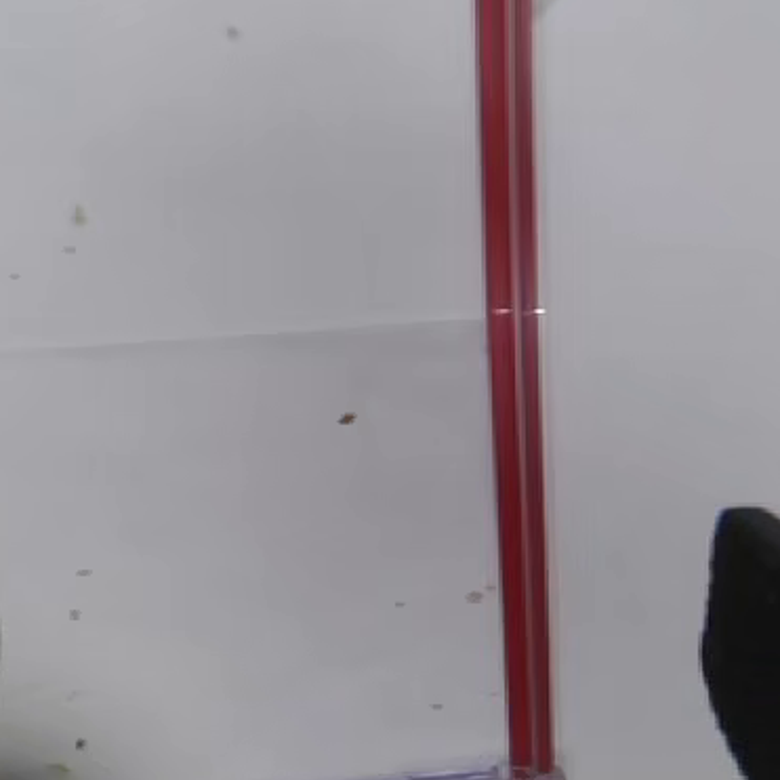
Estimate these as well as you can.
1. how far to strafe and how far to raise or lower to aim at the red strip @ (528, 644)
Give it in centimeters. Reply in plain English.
Just 4.1cm to the right and 8.4cm down.
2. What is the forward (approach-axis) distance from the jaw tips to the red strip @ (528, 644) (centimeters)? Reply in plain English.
About 9.0cm, forward only.
